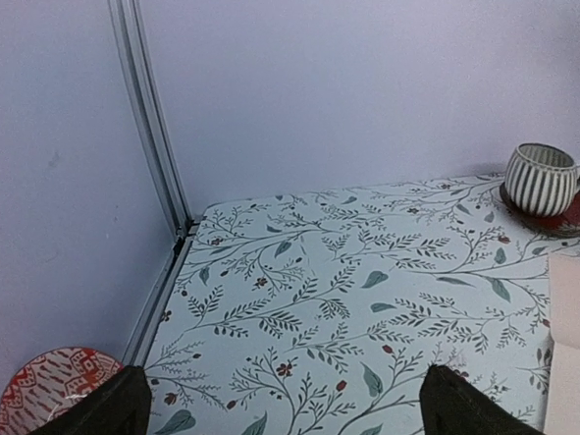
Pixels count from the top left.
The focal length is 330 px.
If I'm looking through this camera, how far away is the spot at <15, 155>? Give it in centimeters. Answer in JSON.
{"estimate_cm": 21}
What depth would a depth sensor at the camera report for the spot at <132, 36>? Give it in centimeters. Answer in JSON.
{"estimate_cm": 37}
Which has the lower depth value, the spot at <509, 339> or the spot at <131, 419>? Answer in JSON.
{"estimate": "spot at <131, 419>"}
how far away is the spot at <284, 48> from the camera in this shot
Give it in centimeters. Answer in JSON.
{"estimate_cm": 40}
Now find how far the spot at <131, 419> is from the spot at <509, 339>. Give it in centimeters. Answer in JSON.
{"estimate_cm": 28}
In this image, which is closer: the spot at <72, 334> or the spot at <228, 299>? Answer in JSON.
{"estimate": "spot at <72, 334>"}
